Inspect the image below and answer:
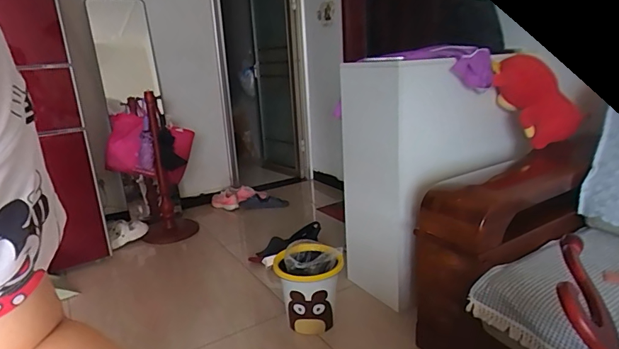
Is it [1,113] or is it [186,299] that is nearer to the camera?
[1,113]

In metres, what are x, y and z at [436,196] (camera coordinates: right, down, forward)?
(0.374, 0.064, 1.227)

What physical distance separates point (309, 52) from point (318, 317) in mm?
1813

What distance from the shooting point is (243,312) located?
1.806 m

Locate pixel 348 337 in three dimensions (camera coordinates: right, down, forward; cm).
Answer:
(14.2, 58.8, 150.9)

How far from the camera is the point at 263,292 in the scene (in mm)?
1885

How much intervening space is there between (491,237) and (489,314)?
196 mm

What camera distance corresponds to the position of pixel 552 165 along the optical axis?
1.299m

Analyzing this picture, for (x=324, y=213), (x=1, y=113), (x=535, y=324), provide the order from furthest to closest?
(x=324, y=213)
(x=535, y=324)
(x=1, y=113)

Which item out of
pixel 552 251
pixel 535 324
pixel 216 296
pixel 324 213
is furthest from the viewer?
pixel 324 213

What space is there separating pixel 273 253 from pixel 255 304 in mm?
250

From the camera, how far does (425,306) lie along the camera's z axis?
133.0 centimetres

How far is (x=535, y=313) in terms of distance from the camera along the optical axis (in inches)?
38.99

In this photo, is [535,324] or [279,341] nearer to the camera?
[535,324]

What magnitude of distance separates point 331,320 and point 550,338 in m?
0.751

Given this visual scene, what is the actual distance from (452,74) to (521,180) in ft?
1.340

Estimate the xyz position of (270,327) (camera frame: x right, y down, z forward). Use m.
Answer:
(-0.153, 0.594, 1.623)

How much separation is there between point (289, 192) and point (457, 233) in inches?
74.93

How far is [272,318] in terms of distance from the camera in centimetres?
166.4

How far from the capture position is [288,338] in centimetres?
156.5

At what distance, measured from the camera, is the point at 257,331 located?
1.613 meters

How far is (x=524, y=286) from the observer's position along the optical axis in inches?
41.22
